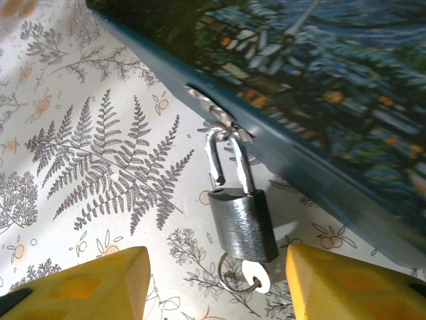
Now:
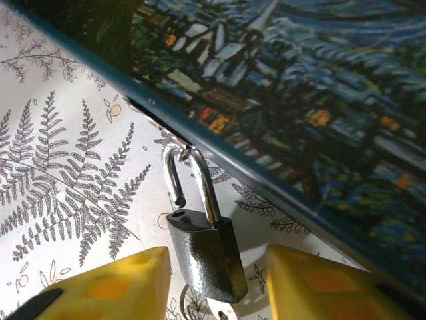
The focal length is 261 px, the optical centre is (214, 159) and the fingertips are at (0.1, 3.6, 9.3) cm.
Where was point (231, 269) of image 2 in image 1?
[264, 232]
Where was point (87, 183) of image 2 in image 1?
[137, 165]
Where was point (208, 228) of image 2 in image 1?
[245, 196]
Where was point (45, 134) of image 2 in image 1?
[102, 125]
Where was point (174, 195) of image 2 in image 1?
[215, 174]
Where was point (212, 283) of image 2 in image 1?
[247, 245]
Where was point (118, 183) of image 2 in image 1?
[165, 166]
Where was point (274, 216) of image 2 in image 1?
[298, 194]
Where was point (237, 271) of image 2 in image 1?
[269, 234]
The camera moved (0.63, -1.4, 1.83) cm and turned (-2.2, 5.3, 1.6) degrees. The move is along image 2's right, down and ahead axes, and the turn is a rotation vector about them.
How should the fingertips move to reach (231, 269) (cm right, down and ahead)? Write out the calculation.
Same point in image 1: (264, 232)
Lens distortion: small
With the camera's turn undone = (264, 232) rotated by (2.2, -5.3, -1.6) degrees = (241, 219)
Parallax in y = 219 − 269 = -50 px
Pixels from centre = 219 − 159 = 60 px
Depth = (focal length × move down − pixels from centre × move ahead) / parallax = (261 × (-1.4) − 60 × 1.83) / (-50) = (-365.4 − 109.8) / (-50) = -475.2 / (-50) = 9.5 cm
Right of the camera = (x − centre x) × depth / focal length = (231 − 214) × 9.5 / 261 = 0.6 cm
Down from the camera = (y − centre y) × depth / focal length = (269 − 159) × 9.5 / 261 = 4.0 cm
From the fingertips = (right, down, depth) − fingertips = (0.6, 4.0, 9.5) − (0.1, 3.6, 9.3) = (0.5, 0.4, 0.2) cm
Would closing now pinch that exact spot? yes
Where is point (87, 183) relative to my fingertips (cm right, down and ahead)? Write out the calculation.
Same point in image 1: (137, 165)
Lens distortion: small
With the camera's turn undone = (137, 165) rotated by (2.2, -5.3, -1.6) degrees = (110, 158)
Parallax in y = 158 − 183 = -25 px
Pixels from centre = 158 − 159 = -1 px
Depth = (focal length × move down − pixels from centre × move ahead) / parallax = (261 × (-1.4) − (-1) × 1.83) / (-25) = (-365.4 − (-1.83)) / (-25) = -363.57 / (-25) = 14.5 cm
Right of the camera = (x − centre x) × depth / focal length = (87 − 214) × 14.5 / 261 = -7.1 cm
Down from the camera = (y − centre y) × depth / focal length = (183 − 159) × 14.5 / 261 = 1.3 cm
From the fingertips = (right, down, depth) − fingertips = (-7.1, 1.3, 14.5) − (0.1, 3.6, 9.3) = (-7.2, -2.3, 5.2) cm
Would closing now pinch that exact spot? no
